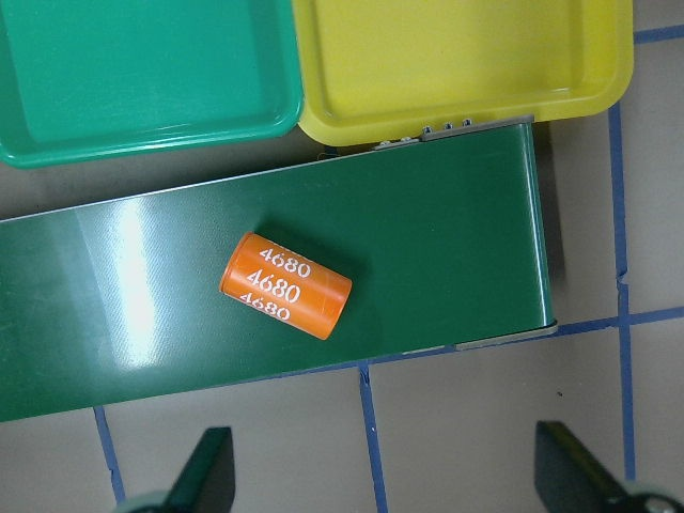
> what is distance of the point at (628, 108) to the camera
Use centimeters. Leave out the unit.
41.2
> From the point at (237, 117), how far is the point at (628, 430), in centimeters? Leave out the unit.
45.5
> What depth would a depth sensor at the camera report for the point at (454, 118), in centimeters? Leave out the unit.
38.4
